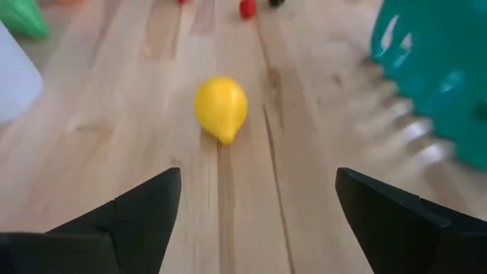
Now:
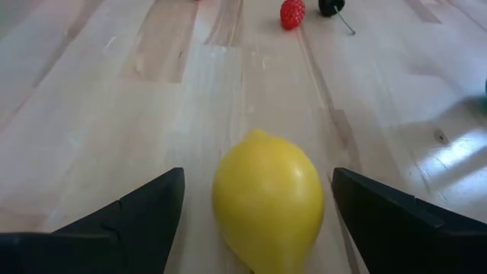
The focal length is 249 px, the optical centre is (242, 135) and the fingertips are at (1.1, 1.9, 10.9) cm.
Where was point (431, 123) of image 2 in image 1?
[333, 71]
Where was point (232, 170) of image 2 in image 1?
[203, 94]
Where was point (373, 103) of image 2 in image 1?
[297, 62]
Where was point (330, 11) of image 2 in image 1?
[276, 3]
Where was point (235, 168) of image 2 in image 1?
[203, 95]
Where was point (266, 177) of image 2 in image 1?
[218, 98]
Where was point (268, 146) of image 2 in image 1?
[220, 82]
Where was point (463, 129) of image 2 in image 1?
[353, 74]
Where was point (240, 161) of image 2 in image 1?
[205, 92]
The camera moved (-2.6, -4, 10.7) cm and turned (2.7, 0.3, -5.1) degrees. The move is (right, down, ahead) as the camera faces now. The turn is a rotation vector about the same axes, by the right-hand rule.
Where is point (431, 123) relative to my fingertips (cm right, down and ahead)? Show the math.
In image 1: (333, 71)
Lens distortion: small
Corrected for the turn = (333, 71) rotated by (-2.7, -0.3, 5.1) degrees = (335, 92)
Parallax in x = 335 − 431 = -96 px
Pixels from centre = 335 − 242 = 93 px
Depth = (focal length × move right − pixels from centre × move ahead) ÷ parallax = (249 × (-2.6) − 93 × 10.7) ÷ (-96) = (-647.4 − 995.1) ÷ (-96) = -1642.5 ÷ (-96) = 17.1 cm
Right of the camera ≈ 13.2 cm
Down from the camera ≈ -0.8 cm
From the fingertips = (right, down, depth) − fingertips = (13.2, -0.8, 17.1) − (1.1, 1.9, 10.9) = (12.1, -2.7, 6.2) cm
Between the fingers? no
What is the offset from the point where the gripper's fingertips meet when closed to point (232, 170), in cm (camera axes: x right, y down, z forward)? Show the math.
In image 1: (203, 94)
Lens distortion: small
Corrected for the turn = (203, 94) rotated by (-2.7, -0.3, 5.1) degrees = (205, 103)
Parallax in y = 103 − 170 = -67 px
Pixels from centre = 103 − 135 = -32 px
Depth = (focal length × move down − pixels from centre × move ahead) ÷ parallax = (249 × (-4) − (-32) × 10.7) ÷ (-67) = (-996 − (-342.4)) ÷ (-67) = -653.6 ÷ (-67) = 9.8 cm
Right of the camera = (x − centre x) × depth ÷ focal length = (232 − 242) × 9.8 ÷ 249 = -0.4 cm
Down from the camera = (y − centre y) × depth ÷ focal length = (170 − 135) × 9.8 ÷ 249 = 1.4 cm
From the fingertips = (right, down, depth) − fingertips = (-0.4, 1.4, 9.8) − (1.1, 1.9, 10.9) = (-1.5, -0.5, -1.1) cm
Between the fingers? yes
